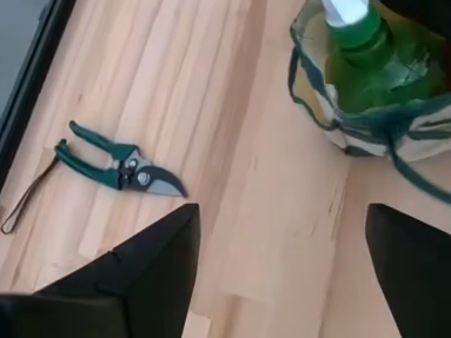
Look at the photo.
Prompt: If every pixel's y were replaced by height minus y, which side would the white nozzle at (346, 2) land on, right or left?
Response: right

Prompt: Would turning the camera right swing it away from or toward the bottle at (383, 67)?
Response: toward

